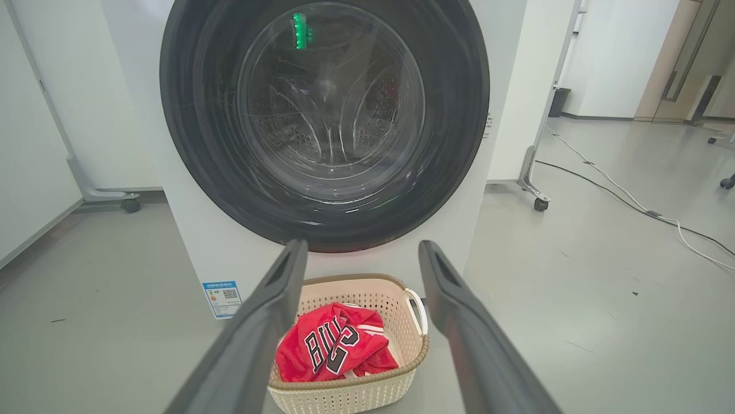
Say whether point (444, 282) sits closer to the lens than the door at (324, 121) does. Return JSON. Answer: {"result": true}
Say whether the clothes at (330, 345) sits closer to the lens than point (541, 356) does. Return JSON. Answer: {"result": true}
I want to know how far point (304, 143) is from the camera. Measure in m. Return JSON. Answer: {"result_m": 0.483}
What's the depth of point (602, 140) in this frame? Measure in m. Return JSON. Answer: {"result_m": 2.110}
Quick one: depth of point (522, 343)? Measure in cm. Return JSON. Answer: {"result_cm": 57.8}
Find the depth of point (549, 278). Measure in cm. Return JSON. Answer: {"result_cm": 76.2}
